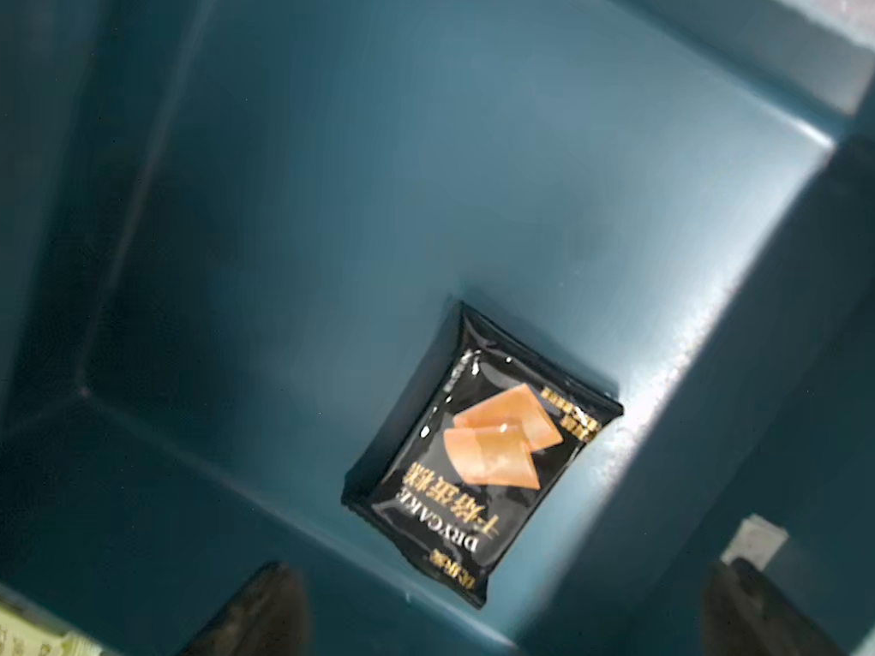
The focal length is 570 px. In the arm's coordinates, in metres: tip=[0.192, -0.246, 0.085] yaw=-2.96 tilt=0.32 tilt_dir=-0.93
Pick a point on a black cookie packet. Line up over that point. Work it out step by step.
Black cookie packet: at (500, 433)
Where the gripper would land: (537, 413)
Gap right in the image ≈ -0.010 m
Gap up in the image ≈ -0.006 m
Image right, in the arm's axes = (cos(yaw), sin(yaw)) = (cos(-2.96), sin(-2.96)) = (-0.984, -0.181)
Image up, in the arm's axes = (-sin(yaw), cos(yaw)) = (0.181, -0.984)
Move = gap right · image right + gap up · image up = -0.010 · (-0.984, -0.181) + (-0.006) · (0.181, -0.984) = (0.009, 0.008) m
New position = tip + move = (0.192, -0.246) + (0.009, 0.008) = (0.201, -0.238) m
Length of the move = √(0.009² + 0.008²) = 0.012 m
Already lined up (within 0.02 m)? 0.012 < 0.02, so yes
